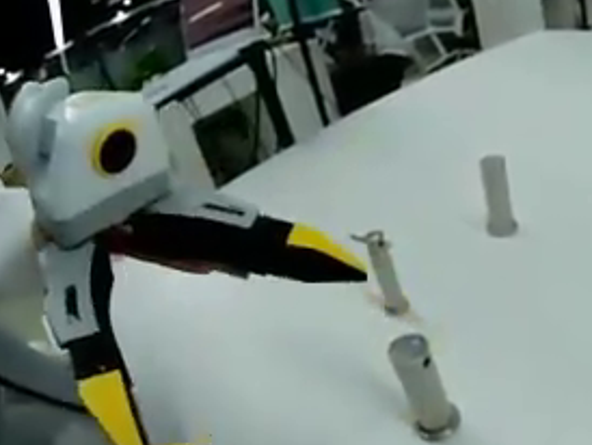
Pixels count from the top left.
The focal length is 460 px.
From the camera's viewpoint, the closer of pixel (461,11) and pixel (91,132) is pixel (91,132).
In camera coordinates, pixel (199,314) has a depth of 0.415 meters.
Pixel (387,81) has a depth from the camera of 2.431 meters.
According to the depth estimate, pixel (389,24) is 2.543 meters from the camera.
